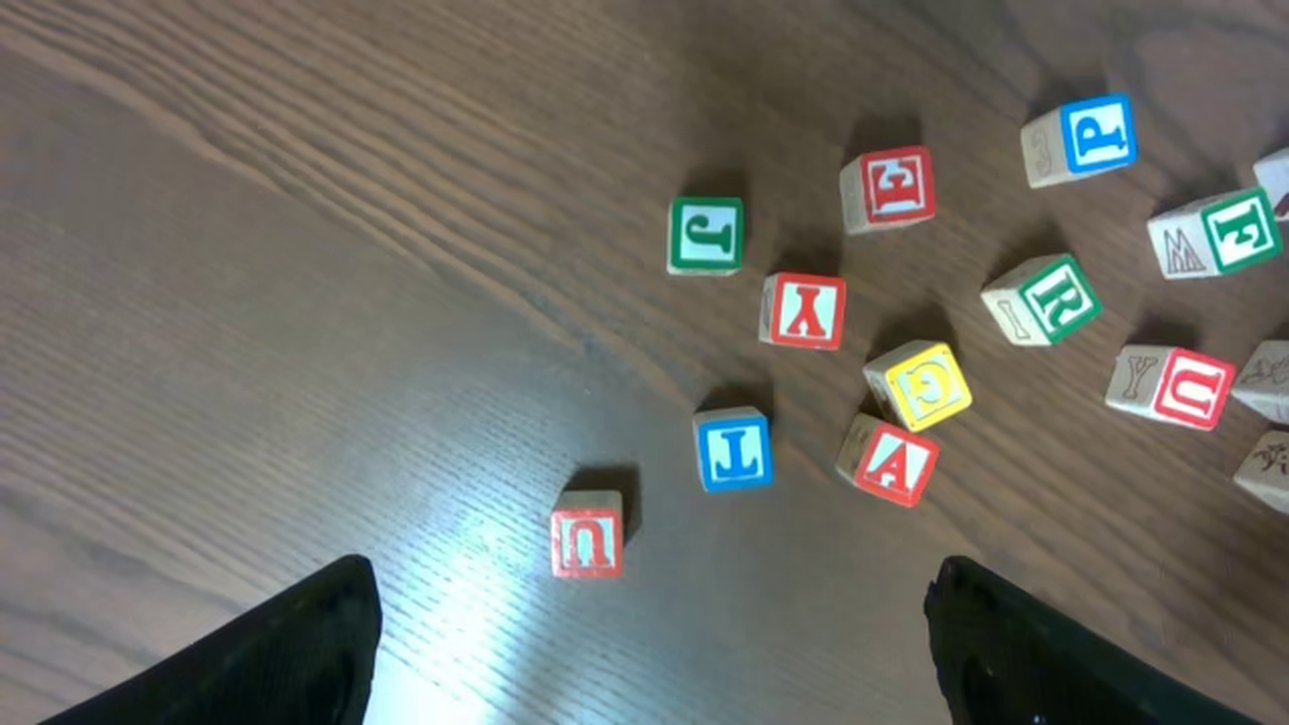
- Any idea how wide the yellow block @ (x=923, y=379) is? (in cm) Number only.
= 3.0
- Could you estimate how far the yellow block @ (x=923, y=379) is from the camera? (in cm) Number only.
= 28.0
